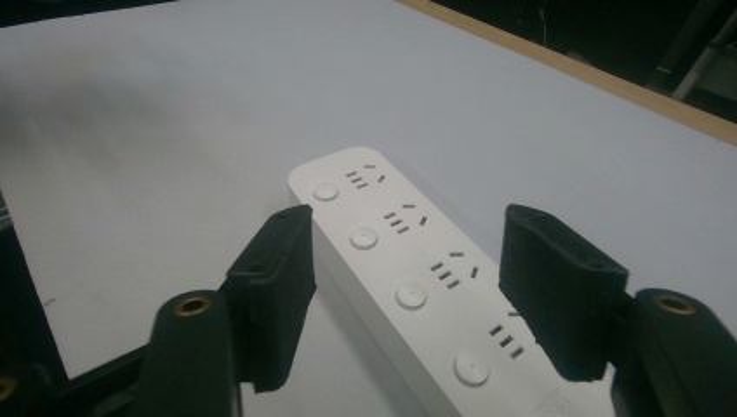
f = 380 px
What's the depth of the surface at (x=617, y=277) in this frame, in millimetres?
69
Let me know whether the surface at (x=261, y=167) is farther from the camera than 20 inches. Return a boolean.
False
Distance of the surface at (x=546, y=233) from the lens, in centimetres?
8.5
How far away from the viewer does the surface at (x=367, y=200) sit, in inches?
9.0
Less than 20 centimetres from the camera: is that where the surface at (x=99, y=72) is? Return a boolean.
False
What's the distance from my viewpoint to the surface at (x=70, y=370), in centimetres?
18.0
